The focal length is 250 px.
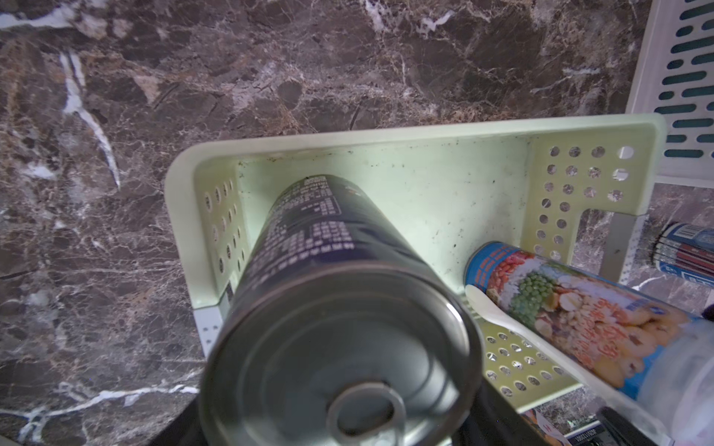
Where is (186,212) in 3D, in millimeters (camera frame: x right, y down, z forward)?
(-65, -4, 100)

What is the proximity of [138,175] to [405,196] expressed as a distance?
193 millimetres

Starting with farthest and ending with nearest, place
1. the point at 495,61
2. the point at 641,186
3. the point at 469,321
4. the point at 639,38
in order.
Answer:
the point at 639,38
the point at 495,61
the point at 641,186
the point at 469,321

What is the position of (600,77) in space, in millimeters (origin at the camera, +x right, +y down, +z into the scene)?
(242, -131, 240)

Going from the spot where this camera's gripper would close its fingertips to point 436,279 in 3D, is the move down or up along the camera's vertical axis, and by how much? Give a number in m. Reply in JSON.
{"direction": "up", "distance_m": 0.037}

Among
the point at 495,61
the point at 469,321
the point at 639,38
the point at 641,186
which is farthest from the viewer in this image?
the point at 639,38

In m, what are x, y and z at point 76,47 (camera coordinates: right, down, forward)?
(-0.153, -0.092, 0.140)

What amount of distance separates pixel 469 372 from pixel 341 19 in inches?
7.92

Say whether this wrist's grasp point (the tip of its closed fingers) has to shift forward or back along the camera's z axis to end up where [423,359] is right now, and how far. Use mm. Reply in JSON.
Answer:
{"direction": "back", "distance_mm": 31}

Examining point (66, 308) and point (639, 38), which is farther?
point (639, 38)

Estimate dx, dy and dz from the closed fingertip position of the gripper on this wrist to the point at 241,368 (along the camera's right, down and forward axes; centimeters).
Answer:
(-2.5, -1.9, -3.7)

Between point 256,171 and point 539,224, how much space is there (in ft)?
0.855

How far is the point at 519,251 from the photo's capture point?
0.227m

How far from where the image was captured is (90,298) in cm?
17.4

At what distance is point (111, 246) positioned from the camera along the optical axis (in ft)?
0.555

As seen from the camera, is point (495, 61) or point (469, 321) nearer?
point (469, 321)

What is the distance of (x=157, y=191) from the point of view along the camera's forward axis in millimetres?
168

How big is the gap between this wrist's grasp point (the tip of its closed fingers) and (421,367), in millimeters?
39

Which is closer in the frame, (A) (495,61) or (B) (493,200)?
(A) (495,61)

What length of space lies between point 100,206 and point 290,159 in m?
0.125

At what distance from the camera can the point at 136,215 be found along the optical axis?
0.553ft

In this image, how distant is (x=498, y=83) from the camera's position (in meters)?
0.213

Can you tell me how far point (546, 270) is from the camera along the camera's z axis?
0.644 ft

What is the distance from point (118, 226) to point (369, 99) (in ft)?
0.635

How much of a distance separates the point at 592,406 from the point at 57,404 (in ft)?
2.179

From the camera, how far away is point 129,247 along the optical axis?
0.172 meters

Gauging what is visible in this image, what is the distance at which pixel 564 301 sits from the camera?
0.172 metres
